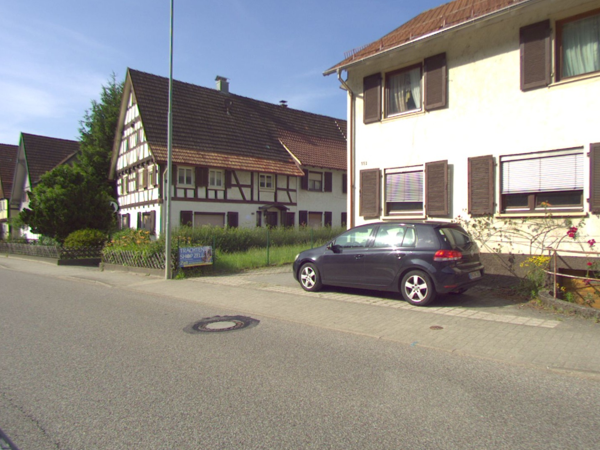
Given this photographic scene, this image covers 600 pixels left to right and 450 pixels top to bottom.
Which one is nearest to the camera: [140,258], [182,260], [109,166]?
[182,260]

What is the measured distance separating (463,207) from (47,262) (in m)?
17.0

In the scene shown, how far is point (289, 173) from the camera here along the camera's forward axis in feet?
84.5

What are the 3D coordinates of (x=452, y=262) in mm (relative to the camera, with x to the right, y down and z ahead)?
(2542, 610, 6876)

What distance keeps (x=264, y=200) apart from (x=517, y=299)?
18.6 m

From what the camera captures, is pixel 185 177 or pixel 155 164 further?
pixel 185 177

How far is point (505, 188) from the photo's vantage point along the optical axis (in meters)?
8.80

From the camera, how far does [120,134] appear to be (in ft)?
88.4

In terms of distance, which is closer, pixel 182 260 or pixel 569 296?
pixel 569 296

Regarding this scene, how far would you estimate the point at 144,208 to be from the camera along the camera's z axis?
23.5 m

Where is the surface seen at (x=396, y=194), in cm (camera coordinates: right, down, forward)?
(252, -78, 1078)

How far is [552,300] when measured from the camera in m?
6.88

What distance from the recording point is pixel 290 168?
26407 mm

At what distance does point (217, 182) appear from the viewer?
77.4 feet

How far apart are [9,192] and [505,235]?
48596 mm

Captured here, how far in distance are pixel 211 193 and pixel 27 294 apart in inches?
513

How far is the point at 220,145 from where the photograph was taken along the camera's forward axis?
24624mm

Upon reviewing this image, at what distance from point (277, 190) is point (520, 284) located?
60.3 ft

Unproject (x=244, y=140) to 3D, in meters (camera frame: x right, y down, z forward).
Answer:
(-3.41, -5.08, 26.14)

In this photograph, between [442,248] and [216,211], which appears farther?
[216,211]

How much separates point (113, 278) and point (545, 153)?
39.0ft

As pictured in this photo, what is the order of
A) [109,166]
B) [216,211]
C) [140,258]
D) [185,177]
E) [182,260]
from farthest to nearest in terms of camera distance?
[109,166] → [185,177] → [216,211] → [140,258] → [182,260]

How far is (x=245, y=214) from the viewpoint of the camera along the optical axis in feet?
79.6
